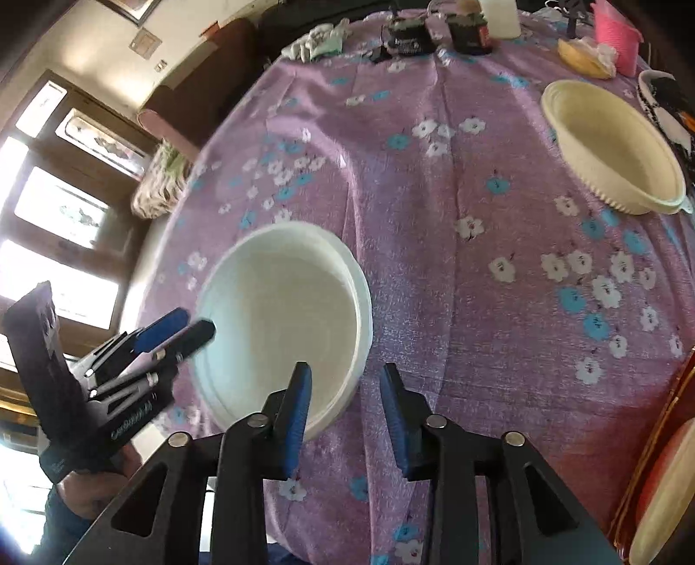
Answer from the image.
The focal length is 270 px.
Input: depth from camera for pixel [366, 114]
Output: The depth is 0.246 metres.
Input: depth of pixel [173, 233]
Output: Its depth is about 0.359 metres.
Input: Is pixel [169, 129] farther from the camera than pixel [548, 190]?
Output: Yep
Input: Straight-line distance, pixel [366, 114] to pixel [169, 129]?
Output: Approximately 1.276 metres.
Input: Please tell me the depth of pixel [387, 282] as seen from the camera.
Output: Approximately 0.187 metres.
